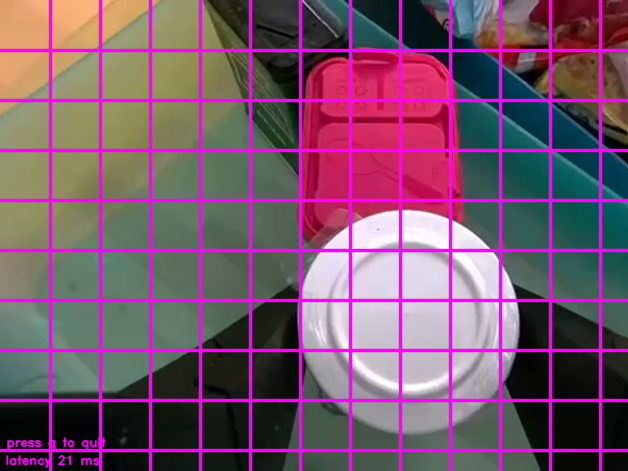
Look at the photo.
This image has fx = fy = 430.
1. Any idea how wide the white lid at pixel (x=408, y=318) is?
41 mm
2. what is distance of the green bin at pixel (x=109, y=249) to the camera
204 mm
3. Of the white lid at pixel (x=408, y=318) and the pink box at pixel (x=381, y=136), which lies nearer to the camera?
the white lid
